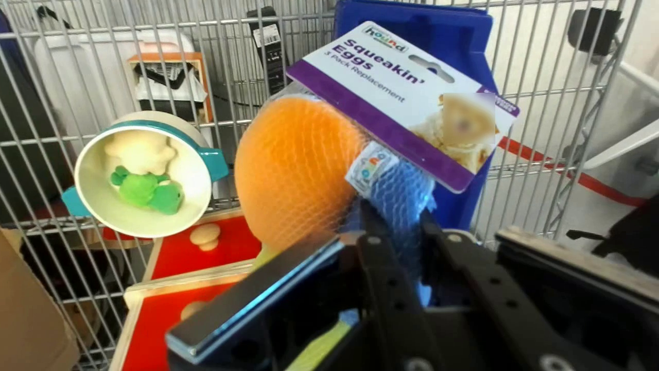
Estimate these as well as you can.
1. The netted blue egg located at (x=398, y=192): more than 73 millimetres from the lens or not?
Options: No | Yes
Yes
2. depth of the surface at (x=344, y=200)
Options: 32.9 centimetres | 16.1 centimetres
16.1 centimetres
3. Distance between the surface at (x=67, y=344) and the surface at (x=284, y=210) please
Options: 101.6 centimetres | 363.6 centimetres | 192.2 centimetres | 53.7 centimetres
53.7 centimetres
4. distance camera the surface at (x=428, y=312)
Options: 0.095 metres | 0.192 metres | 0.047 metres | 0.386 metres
0.095 metres
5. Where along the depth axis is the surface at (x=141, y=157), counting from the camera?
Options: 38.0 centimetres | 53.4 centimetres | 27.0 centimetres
38.0 centimetres
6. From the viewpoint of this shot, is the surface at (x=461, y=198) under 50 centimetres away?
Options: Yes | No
Yes
